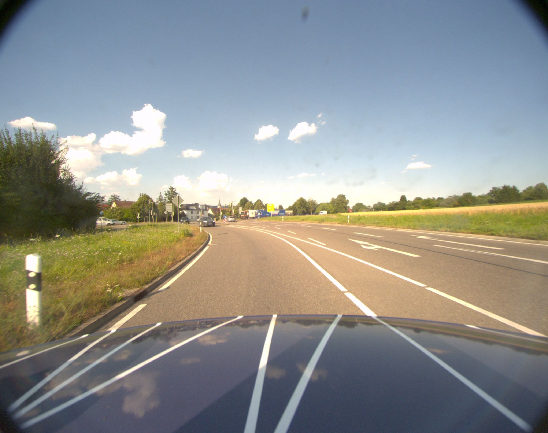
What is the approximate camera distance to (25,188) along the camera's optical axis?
12.0 m

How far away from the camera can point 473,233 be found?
31.7ft

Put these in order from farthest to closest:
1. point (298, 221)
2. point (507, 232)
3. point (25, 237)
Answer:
point (298, 221)
point (25, 237)
point (507, 232)

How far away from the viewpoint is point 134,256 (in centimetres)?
677

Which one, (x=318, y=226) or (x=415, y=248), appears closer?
(x=415, y=248)

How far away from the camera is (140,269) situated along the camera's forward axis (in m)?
5.71

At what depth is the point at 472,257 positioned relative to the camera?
6.30 m

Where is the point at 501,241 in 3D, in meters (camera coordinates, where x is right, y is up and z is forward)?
(9.55, -0.98, 8.10)

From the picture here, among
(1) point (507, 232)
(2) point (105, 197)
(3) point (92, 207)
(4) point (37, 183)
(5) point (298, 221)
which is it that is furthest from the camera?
(5) point (298, 221)

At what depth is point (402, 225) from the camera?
588 inches

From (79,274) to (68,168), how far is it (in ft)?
62.0

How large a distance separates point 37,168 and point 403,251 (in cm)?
2573

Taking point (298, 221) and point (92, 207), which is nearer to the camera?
point (92, 207)

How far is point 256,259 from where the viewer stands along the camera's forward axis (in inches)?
293

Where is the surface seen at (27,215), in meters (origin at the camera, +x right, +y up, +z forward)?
(-16.28, 0.18, 12.67)

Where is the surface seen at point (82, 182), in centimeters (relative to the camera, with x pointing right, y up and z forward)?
(-2015, 373, 2015)

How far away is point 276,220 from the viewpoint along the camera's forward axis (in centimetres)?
4334

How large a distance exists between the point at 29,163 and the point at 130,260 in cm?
1927

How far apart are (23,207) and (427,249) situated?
22697mm

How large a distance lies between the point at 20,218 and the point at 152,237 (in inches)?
344

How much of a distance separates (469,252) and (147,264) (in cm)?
1112

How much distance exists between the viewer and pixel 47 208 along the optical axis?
15.3 m

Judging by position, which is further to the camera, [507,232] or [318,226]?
[318,226]
